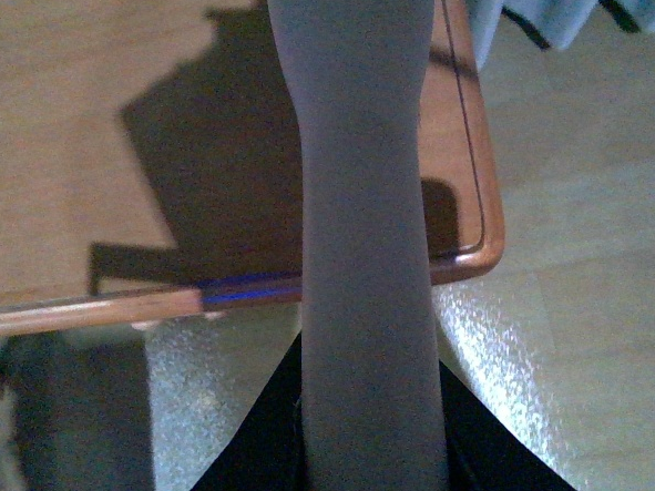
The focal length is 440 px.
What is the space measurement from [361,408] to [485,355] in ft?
2.022

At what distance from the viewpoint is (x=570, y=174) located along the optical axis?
638 millimetres

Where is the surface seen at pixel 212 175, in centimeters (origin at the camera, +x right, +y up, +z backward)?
(-4.4, 2.6, -16.6)

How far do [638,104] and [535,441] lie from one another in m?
0.498

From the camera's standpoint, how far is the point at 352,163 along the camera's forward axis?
7.8 cm

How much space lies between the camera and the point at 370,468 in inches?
2.54

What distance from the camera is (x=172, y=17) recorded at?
17.6cm

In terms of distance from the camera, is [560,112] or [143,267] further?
[560,112]

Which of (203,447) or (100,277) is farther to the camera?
(203,447)

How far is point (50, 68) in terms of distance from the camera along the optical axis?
18.2 centimetres

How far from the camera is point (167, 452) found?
2.246 feet

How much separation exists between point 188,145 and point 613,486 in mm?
698

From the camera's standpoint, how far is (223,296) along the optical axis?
0.526 ft

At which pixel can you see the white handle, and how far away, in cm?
[364,251], 7.3 cm

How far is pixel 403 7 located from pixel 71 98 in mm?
153

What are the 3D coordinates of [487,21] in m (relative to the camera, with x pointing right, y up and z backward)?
(0.201, 0.283, -0.557)

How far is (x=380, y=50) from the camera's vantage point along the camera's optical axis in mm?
83

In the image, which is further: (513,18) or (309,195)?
(513,18)
